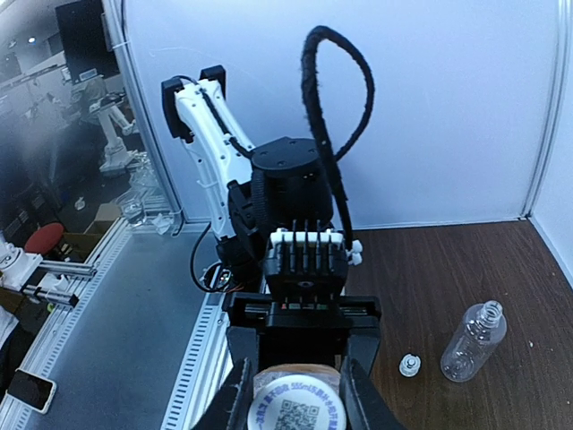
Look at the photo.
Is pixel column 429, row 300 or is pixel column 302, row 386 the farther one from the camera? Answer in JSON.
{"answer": "pixel column 429, row 300"}

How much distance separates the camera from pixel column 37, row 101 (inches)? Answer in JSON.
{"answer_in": 94.7}

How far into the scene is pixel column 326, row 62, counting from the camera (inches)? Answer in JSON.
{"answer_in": 22.0}

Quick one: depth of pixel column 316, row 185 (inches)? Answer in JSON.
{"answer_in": 8.5}

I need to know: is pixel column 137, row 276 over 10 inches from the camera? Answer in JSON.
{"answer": true}

